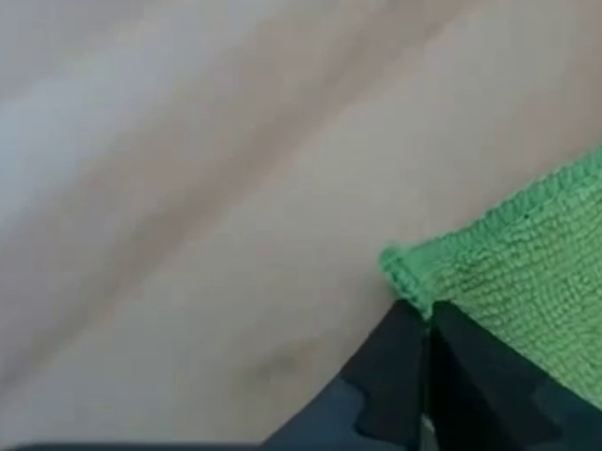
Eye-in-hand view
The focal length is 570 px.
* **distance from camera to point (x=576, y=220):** 117 mm
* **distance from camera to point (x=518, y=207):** 116 mm
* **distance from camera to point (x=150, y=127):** 112 mm
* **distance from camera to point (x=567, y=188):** 117 mm
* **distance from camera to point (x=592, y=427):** 59 mm
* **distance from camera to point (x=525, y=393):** 68 mm
